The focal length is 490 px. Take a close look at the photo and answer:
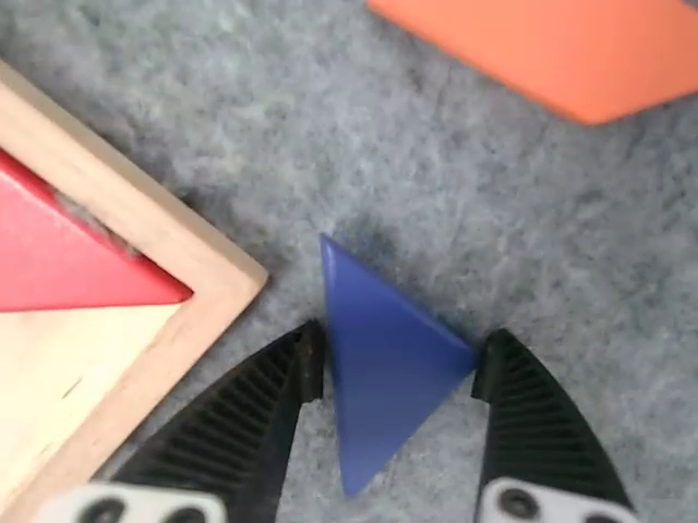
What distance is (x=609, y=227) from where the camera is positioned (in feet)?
0.392

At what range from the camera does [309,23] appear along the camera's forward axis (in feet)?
0.339

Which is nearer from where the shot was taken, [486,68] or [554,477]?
[554,477]

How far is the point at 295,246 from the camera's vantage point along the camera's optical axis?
0.121 metres

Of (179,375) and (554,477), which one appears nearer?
(554,477)

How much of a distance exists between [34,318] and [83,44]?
65mm

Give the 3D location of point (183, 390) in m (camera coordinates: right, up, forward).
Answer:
(-0.043, -0.036, 0.135)

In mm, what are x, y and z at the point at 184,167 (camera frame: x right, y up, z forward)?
(-36, 21, 114)

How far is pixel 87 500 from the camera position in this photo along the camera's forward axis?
0.071m

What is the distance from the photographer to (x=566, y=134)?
113 mm

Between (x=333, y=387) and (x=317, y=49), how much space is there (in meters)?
0.082

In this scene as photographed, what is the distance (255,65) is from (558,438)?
9.4 centimetres

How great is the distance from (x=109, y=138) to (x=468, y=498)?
0.447ft

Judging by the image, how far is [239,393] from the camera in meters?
0.102

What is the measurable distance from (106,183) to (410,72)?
70mm

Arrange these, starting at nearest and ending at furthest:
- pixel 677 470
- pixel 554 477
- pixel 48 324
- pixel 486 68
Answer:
pixel 554 477 < pixel 486 68 < pixel 48 324 < pixel 677 470

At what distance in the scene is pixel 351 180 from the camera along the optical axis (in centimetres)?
11.5

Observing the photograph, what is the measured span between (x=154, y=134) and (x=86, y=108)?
15mm

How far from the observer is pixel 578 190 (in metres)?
0.116

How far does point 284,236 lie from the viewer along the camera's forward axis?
0.120 meters

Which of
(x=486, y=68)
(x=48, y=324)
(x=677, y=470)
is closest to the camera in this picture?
(x=486, y=68)

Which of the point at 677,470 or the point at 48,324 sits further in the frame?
the point at 677,470

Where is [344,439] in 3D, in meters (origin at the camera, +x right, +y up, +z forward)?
(0.000, -0.048, 0.132)
